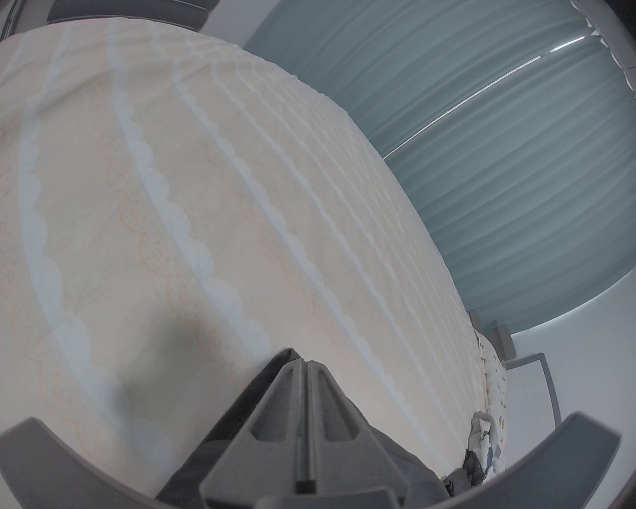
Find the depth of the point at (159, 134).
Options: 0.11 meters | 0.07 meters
0.11 meters
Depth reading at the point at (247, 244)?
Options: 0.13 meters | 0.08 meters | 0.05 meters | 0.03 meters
0.13 meters
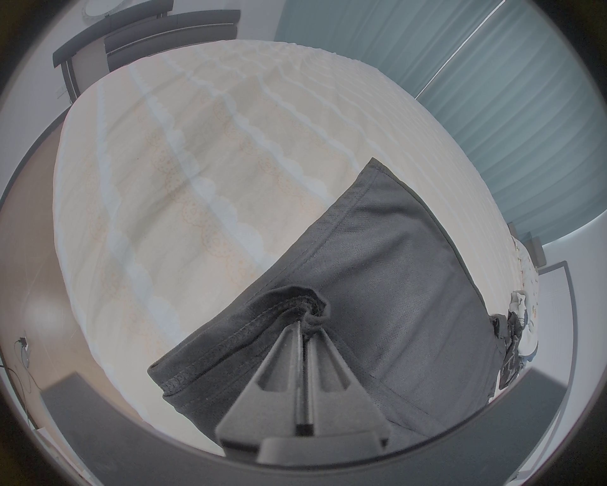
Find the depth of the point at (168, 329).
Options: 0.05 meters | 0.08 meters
0.08 meters
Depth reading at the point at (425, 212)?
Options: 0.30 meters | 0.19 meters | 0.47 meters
0.19 meters
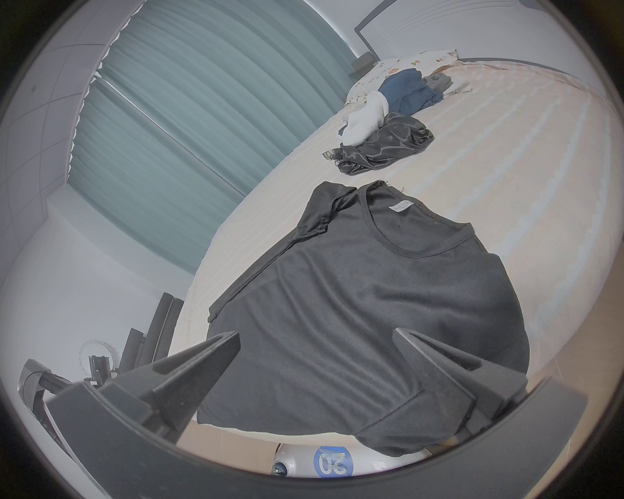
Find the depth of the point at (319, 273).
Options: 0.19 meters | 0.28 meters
0.28 meters
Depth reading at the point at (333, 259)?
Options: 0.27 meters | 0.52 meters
0.27 meters
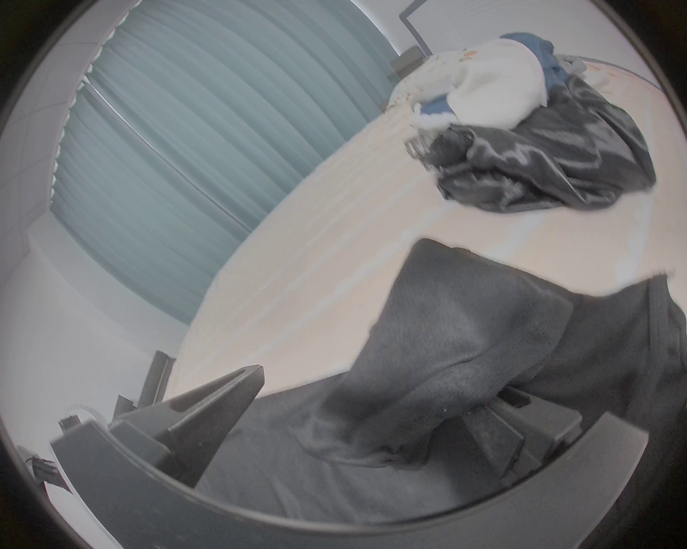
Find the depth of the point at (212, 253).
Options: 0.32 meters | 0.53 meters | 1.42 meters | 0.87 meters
1.42 meters
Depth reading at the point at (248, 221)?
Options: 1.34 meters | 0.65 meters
1.34 meters
